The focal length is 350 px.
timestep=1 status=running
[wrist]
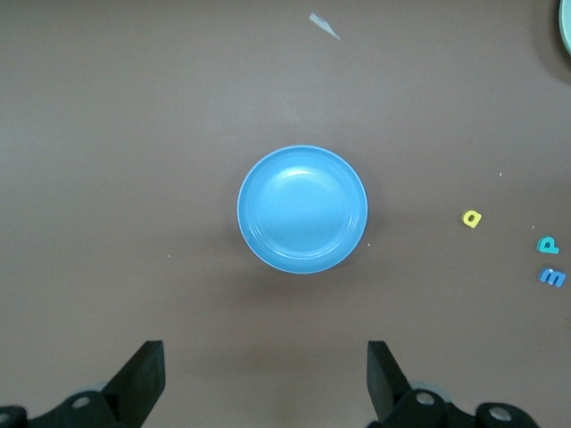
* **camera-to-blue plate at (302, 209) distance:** 21.5 in
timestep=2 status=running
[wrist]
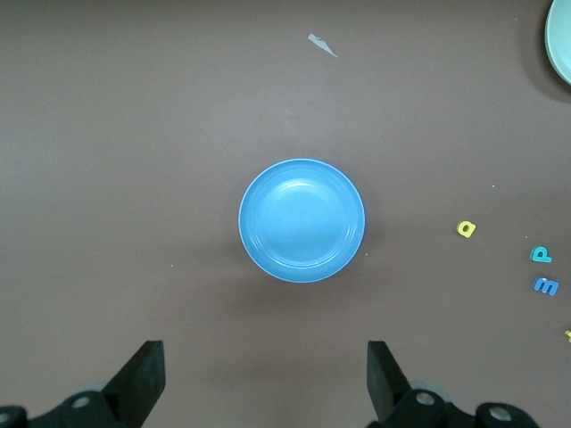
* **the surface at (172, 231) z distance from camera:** 22.6 in
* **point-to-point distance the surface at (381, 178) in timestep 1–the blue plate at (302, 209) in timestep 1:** 5.2 in
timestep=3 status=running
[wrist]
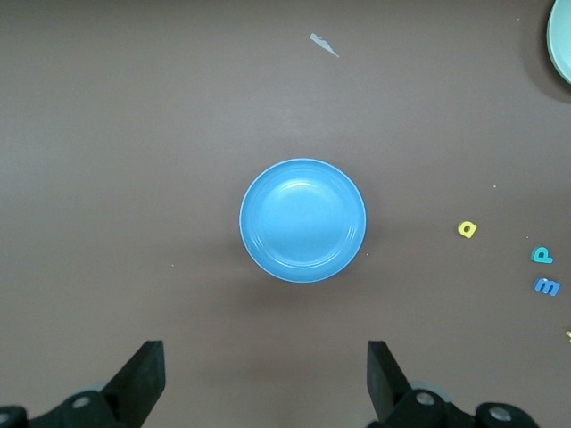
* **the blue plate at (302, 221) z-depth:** 22.2 in
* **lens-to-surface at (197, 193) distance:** 22.2 in
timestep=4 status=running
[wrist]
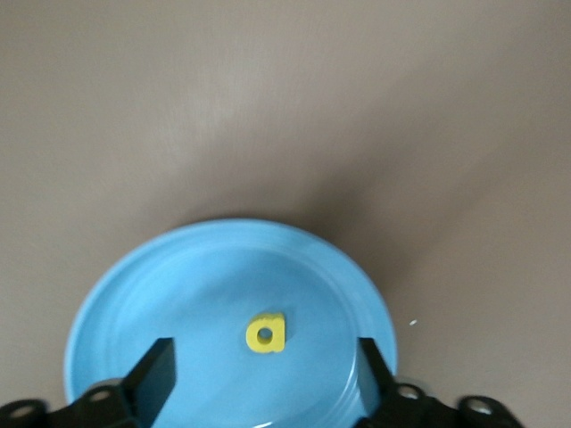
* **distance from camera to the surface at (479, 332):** 10.0 in
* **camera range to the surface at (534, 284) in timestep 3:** 22.6 in
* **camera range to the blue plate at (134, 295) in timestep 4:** 8.3 in
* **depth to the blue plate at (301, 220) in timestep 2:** 22.2 in
